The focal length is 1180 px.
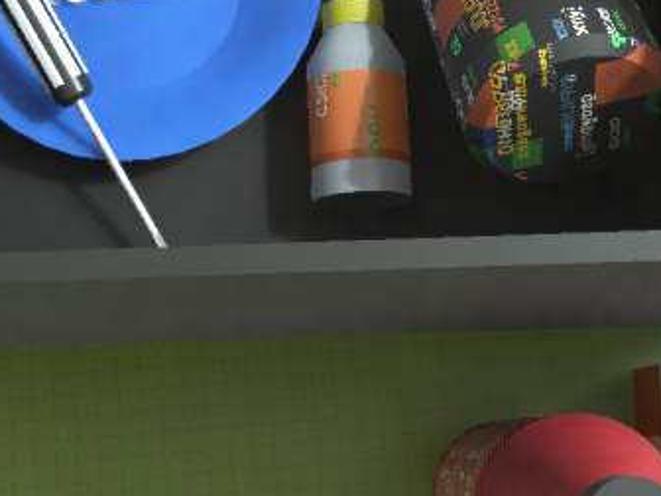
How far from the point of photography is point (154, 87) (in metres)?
0.58

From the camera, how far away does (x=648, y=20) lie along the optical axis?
59.7 centimetres

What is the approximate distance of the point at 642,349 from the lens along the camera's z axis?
57.4 centimetres

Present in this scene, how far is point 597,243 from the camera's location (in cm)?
35.6

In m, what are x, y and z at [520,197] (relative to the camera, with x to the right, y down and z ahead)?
(0.092, -0.025, 0.580)

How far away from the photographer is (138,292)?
38.3cm

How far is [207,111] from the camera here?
0.56m

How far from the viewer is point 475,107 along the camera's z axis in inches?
18.55

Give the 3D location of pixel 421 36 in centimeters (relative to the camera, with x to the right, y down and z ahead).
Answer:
(4.6, -10.7, 59.2)

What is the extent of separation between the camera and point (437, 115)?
23.05 inches

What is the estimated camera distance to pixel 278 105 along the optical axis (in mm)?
583
